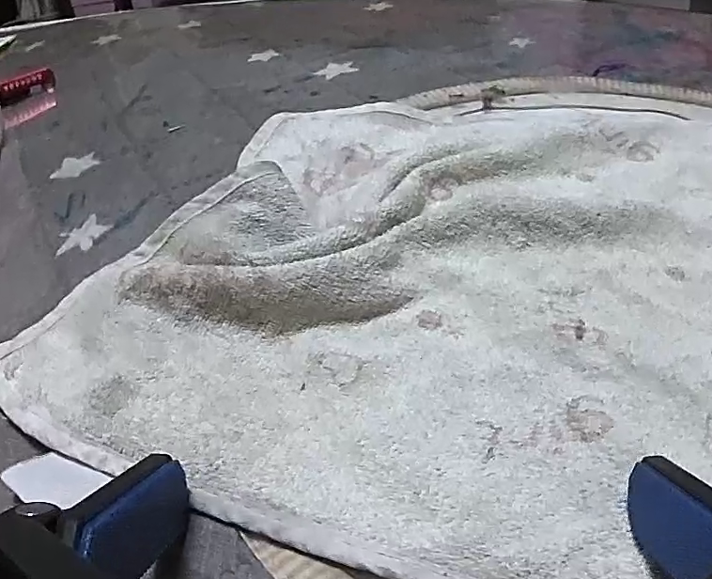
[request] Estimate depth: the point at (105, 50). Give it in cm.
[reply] Depth: 48.0cm.
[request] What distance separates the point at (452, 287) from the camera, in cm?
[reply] Somewhere near 21.8cm.
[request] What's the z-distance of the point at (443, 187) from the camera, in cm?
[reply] The camera is 26.0cm from the point at (443, 187).
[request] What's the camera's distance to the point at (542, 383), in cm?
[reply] 18.3cm or so.
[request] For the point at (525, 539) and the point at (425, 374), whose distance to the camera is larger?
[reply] The point at (425, 374) is more distant.
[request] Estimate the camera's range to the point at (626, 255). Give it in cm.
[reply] 22.7cm.
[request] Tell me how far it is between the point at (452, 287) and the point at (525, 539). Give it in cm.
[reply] That's roughly 9.2cm.
